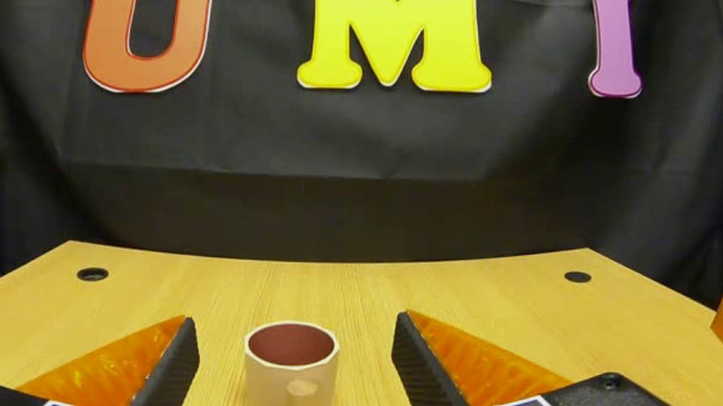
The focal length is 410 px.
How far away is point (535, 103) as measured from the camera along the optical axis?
2.162 ft

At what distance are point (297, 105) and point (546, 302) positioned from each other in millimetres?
528

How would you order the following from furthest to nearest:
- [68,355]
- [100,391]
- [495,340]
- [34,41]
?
1. [34,41]
2. [495,340]
3. [68,355]
4. [100,391]

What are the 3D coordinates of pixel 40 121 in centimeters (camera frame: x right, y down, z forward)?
(-60.1, -16.1, 56.2)

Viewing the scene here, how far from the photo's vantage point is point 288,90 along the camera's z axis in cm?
62.4

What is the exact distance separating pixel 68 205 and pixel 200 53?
16.83 inches

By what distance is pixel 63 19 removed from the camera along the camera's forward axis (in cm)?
53.2

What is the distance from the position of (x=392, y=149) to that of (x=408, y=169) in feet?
0.15

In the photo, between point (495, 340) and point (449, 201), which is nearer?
point (495, 340)

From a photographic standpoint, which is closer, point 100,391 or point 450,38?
point 100,391

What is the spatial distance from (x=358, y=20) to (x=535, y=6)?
35.6 cm

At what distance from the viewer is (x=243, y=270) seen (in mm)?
610

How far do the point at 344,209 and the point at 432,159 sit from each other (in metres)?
0.17

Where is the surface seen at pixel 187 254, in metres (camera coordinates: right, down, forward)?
(-0.308, 0.111, 0.663)

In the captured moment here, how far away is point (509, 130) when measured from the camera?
0.67 m

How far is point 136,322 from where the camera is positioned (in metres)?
0.41

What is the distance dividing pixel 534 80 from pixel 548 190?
0.758 feet

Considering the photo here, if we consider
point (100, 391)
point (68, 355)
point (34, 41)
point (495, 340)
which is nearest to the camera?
point (100, 391)

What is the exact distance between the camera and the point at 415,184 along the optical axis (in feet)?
2.19

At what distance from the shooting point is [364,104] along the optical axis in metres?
0.64

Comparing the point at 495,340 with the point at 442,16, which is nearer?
the point at 495,340

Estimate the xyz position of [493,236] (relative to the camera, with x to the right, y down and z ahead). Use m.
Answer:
(0.247, 0.075, 0.717)

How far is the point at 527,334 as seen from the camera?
1.504ft
